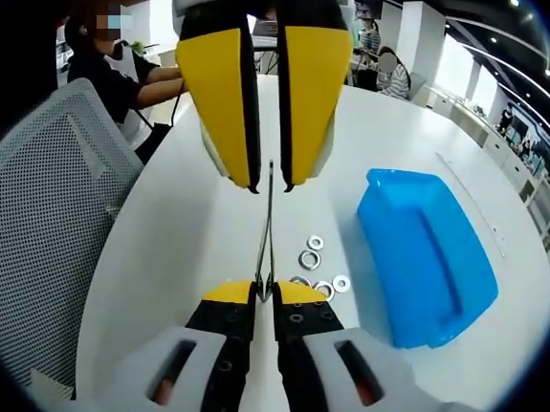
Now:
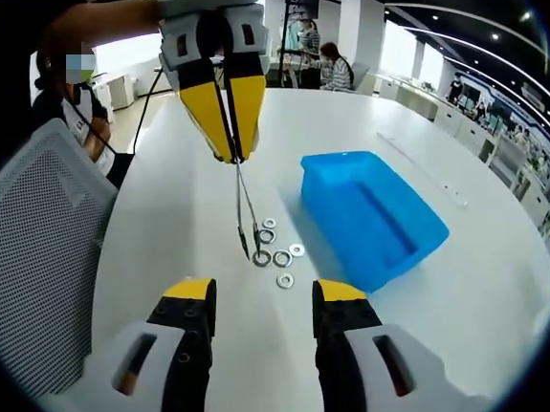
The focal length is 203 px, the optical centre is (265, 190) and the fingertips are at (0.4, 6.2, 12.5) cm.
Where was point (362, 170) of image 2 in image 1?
[426, 196]
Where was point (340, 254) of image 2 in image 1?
[388, 299]
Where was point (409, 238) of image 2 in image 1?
[458, 292]
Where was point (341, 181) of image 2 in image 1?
[403, 205]
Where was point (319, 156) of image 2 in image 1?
[387, 171]
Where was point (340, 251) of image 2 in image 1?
[388, 296]
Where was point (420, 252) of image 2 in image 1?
[469, 315]
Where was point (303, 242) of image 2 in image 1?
[350, 275]
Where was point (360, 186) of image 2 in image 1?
[420, 216]
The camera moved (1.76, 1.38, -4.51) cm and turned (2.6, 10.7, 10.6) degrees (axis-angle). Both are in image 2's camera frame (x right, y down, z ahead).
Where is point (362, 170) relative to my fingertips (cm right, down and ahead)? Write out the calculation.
In image 1: (426, 196)
Lens distortion: too large to triangulate
Estimated depth ≈ 27.7 cm
Right of the camera ≈ 14.3 cm
Down from the camera ≈ -3.0 cm
From the fingertips = (right, down, depth) − fingertips = (14.3, -3.0, 27.7) − (0.4, 6.2, 12.5) = (13.9, -9.2, 15.2) cm
Between the fingers? no
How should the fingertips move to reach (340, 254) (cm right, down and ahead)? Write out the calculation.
In image 1: (388, 299)
Lens distortion: too large to triangulate
Estimated depth ≈ 18.9 cm
Right of the camera ≈ 7.5 cm
Down from the camera ≈ 6.5 cm
From the fingertips = (right, down, depth) − fingertips = (7.5, 6.5, 18.9) − (0.4, 6.2, 12.5) = (7.1, 0.3, 6.4) cm
Between the fingers? no
